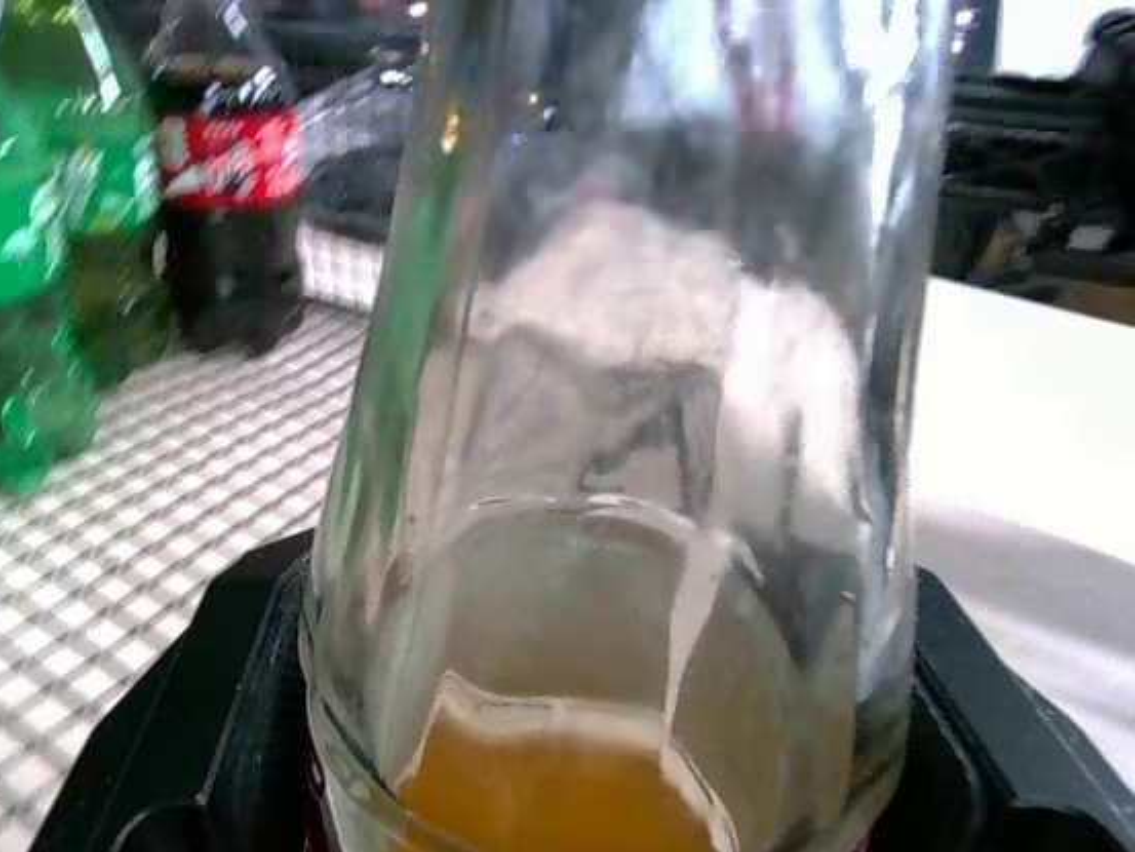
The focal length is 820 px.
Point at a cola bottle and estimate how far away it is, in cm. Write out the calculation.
Position in the image: (220, 87)
Opposite edges: (162, 181), (299, 169)
Apparent size = sqrt((299 - 162)^2 + (181 - 169)^2) = 138 px
Real size: about 6.0 cm
Distance from the camera = focal length * real size / apparent size = 820 * 6.0 / 138 = 35.7 cm
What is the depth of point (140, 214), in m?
0.330
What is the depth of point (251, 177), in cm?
35.1
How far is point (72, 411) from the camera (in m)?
0.298
